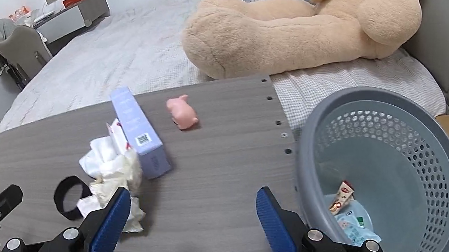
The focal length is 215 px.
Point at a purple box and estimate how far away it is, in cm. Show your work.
Position in the image: (140, 134)
Edges: (126, 138), (152, 126)
Span in the image = √((152 - 126)² + (138 - 126)²) = 29 px
Real span ≈ 3.2 cm
Distance = focal length · real span / span in the image = 215 · 3.2 / 29 = 23.7 cm
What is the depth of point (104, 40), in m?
1.02
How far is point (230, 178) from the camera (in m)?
0.22
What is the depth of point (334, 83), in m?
0.44
